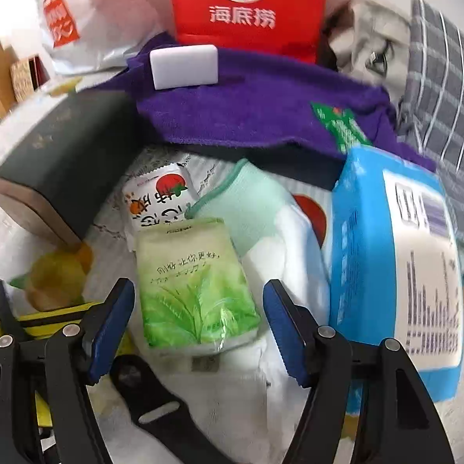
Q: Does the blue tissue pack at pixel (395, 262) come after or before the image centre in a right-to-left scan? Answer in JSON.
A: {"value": "before"}
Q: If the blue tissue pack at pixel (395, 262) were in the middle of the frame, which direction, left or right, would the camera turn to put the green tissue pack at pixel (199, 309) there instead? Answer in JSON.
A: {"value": "left"}
